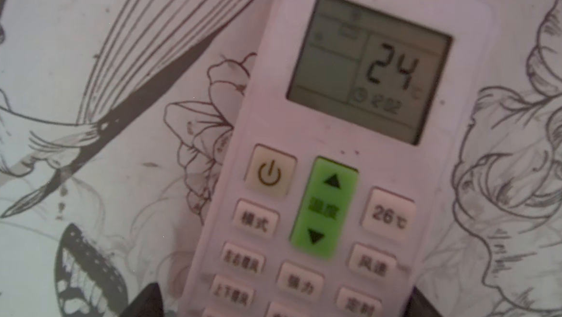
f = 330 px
Q1. From the wrist cam's point of view, where is the white remote control relative to the gripper's aim, horizontally and vertically in cm? Tell me briefly.
A1. Move 1.4 centimeters right and 3.7 centimeters up.

Q2. From the wrist cam's point of view, where is the display relative to the gripper's aim, horizontally and vertically in cm? Tell me briefly.
A2. Shift 2.3 centimeters right and 6.2 centimeters up.

Q3. How far in the gripper's pointing direction does the display lie beyond the fingertips in cm? Tell me briefly.
A3. About 1.2 centimeters, forward only.

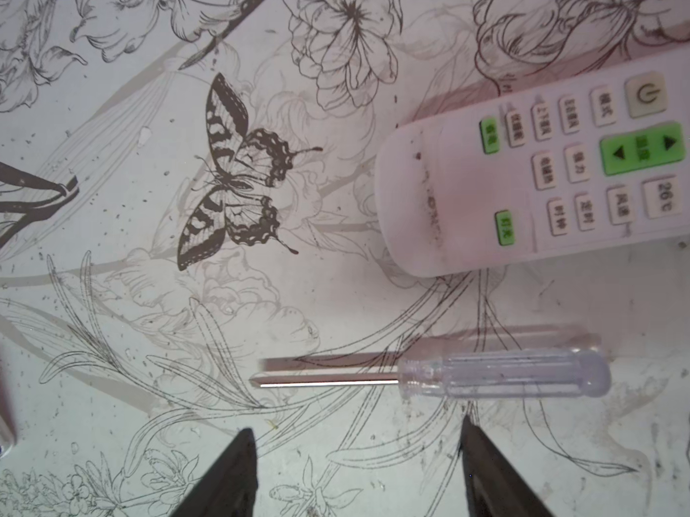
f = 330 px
Q4. From the wrist cam's point of view, where is the white remote control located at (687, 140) relative to the gripper's aim, horizontally and vertically in cm? Tell me briefly.
A4. Move 10.4 centimeters right and 7.1 centimeters up.

Q5. How far in the gripper's pointing direction does the screwdriver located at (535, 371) lie beyond the fingertips in cm? Tell me briefly.
A5. About 3.8 centimeters, forward only.

